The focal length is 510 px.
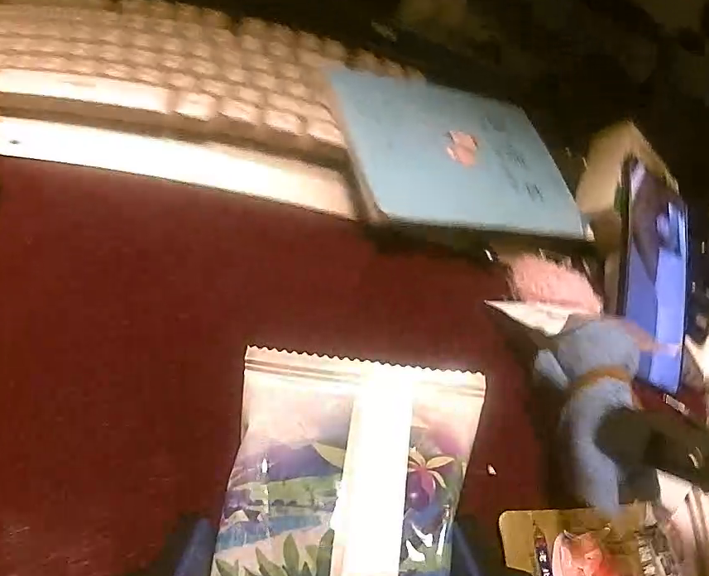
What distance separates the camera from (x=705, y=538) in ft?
0.675

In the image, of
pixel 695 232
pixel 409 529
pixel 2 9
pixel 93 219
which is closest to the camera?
pixel 409 529

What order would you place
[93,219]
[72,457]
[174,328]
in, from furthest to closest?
[93,219] > [174,328] > [72,457]

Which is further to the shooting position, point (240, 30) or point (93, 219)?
point (240, 30)

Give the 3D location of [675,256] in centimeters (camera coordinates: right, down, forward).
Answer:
(22.9, -3.4, 31.4)

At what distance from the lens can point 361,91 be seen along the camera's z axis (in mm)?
290

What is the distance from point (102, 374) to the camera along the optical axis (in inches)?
5.73

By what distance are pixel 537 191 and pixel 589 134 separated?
0.418 feet

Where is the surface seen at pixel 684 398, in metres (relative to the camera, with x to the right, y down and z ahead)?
(0.234, 0.065, 0.298)

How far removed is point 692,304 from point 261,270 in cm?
30.7

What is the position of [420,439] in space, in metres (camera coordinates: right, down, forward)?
(0.016, 0.036, 0.118)

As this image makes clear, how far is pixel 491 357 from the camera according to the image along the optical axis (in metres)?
0.231

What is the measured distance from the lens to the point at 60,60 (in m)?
0.228

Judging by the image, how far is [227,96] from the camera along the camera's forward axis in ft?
0.843

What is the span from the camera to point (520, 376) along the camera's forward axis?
0.231 m

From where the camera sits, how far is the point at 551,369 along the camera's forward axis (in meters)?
0.211

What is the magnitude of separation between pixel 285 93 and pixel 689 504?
0.322 m

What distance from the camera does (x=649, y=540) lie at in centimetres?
18.8

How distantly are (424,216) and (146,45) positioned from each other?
188mm

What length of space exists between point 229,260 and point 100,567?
0.132 meters

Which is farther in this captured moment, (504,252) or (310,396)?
(504,252)

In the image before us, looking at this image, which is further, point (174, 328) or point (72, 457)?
point (174, 328)

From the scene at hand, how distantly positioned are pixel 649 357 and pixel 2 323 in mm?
341
